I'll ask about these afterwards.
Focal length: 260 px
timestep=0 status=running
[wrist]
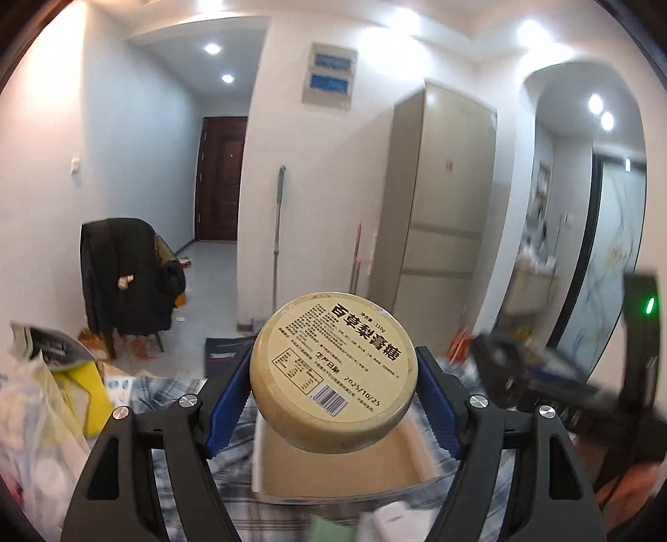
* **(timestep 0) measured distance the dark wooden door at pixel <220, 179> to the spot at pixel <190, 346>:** 3.14 metres.
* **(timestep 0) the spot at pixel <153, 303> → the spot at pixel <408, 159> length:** 1.61 metres.
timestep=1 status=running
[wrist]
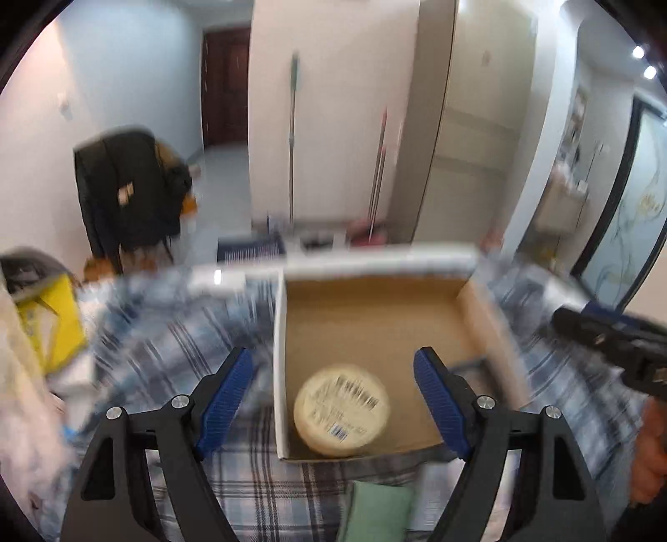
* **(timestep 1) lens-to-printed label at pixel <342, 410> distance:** 0.17 metres.
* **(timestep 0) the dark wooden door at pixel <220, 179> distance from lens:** 3.68 metres.
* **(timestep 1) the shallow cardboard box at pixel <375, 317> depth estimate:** 0.29 metres.
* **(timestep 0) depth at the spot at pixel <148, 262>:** 1.09 metres.
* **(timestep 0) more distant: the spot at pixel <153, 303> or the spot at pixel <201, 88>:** The spot at pixel <201, 88>.
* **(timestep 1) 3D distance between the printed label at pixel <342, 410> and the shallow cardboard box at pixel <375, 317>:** 0.14 metres.
